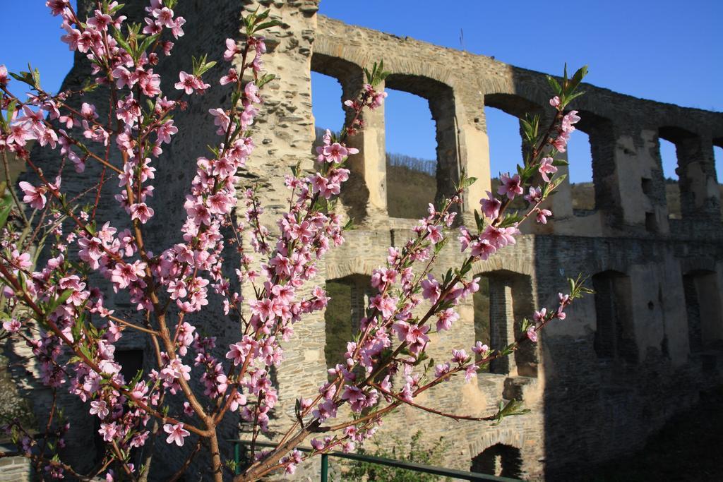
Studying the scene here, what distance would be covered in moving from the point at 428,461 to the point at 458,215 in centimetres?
494

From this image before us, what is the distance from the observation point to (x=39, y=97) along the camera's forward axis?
94.3 inches

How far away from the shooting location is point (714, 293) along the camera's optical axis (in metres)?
14.7

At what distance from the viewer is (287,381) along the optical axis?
5000mm

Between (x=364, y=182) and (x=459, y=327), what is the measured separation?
322cm

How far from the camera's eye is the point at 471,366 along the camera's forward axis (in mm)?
2672

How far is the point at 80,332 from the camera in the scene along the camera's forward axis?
216 centimetres

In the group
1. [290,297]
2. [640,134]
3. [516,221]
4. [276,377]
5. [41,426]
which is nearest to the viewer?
[516,221]

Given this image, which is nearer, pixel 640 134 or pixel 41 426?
pixel 41 426

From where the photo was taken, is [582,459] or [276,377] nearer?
[276,377]

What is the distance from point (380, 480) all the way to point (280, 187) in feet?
16.0

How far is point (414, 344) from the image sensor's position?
254cm

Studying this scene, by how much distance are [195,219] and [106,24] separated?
0.95m

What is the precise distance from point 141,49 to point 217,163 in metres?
0.58

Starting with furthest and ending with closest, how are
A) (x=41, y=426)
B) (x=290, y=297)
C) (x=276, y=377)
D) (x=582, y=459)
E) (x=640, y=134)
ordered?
1. (x=640, y=134)
2. (x=582, y=459)
3. (x=41, y=426)
4. (x=276, y=377)
5. (x=290, y=297)

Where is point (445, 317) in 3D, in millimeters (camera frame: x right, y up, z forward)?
(404, -372, 2529)

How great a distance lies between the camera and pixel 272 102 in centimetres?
527

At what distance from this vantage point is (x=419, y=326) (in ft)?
8.20

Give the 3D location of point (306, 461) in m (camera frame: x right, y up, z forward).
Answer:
(-0.52, -2.06, 4.89)

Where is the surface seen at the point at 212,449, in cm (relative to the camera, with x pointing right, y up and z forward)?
(-75, -105, 263)

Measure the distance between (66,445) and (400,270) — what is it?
6894mm

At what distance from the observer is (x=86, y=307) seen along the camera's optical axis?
2.63m

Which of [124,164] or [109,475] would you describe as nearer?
[124,164]
